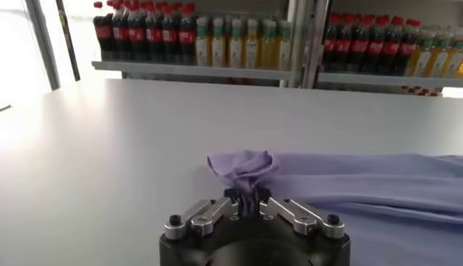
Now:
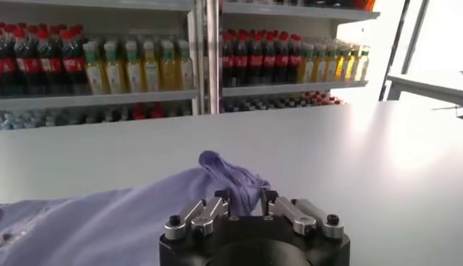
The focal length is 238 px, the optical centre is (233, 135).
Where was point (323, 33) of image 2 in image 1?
[447, 20]
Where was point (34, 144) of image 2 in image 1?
[170, 93]
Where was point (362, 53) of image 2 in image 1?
out of view
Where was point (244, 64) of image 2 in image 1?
[345, 49]
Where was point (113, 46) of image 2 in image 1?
[221, 22]
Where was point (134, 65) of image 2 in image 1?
[236, 41]
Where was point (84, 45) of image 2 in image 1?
[197, 20]
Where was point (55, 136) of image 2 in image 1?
[184, 89]
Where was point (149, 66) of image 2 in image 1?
[250, 43]
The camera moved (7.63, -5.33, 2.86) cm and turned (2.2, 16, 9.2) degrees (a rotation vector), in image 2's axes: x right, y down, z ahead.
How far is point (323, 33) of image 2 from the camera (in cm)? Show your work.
In image 1: (447, 20)
Lens distortion: small
Without the rotation = (447, 20) rotated by (-2.2, -16, -9.2) degrees = (331, 27)
Parallax in x = 331 - 323 = 8 px, too small to triangulate
Depth by eye ≈ 158.2 cm
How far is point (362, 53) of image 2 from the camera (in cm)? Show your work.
In image 1: out of view, so can't triangulate
Depth by eye ≈ 129.2 cm
